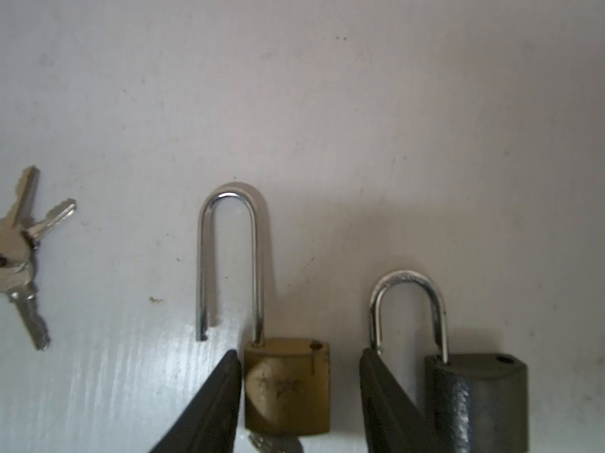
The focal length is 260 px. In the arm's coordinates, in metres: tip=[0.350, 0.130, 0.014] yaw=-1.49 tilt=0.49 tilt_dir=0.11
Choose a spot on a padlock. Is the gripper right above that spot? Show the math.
Padlock: pixel (285, 364)
Going straight down, the gripper lands at: (298, 364)
Offset right in the image ≈ -0.005 m
Offset up in the image ≈ 0.002 m
Image right, in the arm's axes = (cos(yaw), sin(yaw)) = (cos(-1.49), sin(-1.49)) = (0.081, -0.997)
Image up, in the arm's axes = (-sin(yaw), cos(yaw)) = (0.997, 0.081)
Move = offset right * image right + offset up * image up = -0.005 * (0.081, -0.997) + 0.002 * (0.997, 0.081) = (0.002, 0.005) m
New position = tip + move = (0.350, 0.130) + (0.002, 0.005) = (0.352, 0.135) m
Distance to move = sqrt(0.002^2 + 0.005^2) = 0.005 m
Lined up (within 0.02 m)? 0.005 < 0.02, so yes
